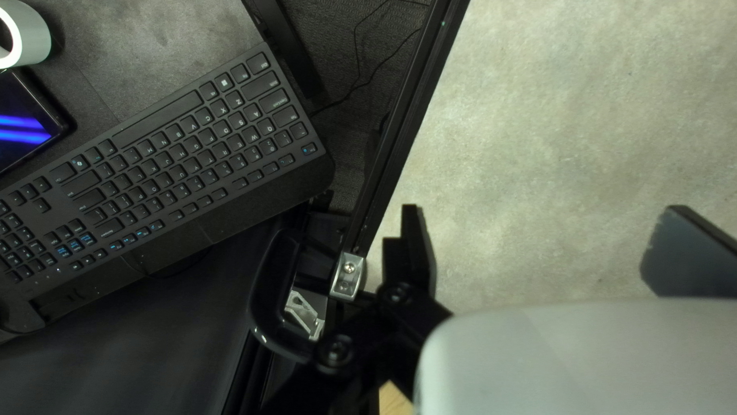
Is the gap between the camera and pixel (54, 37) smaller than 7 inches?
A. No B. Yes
A
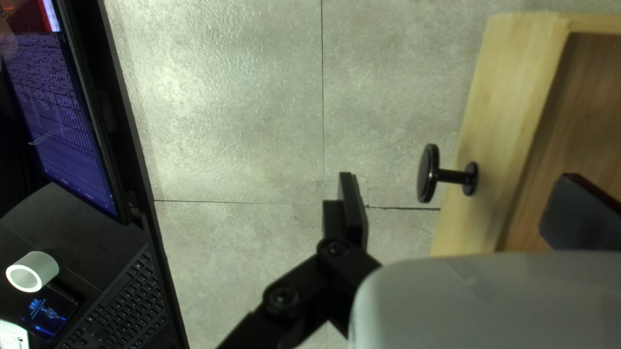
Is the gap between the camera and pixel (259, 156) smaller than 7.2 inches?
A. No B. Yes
A
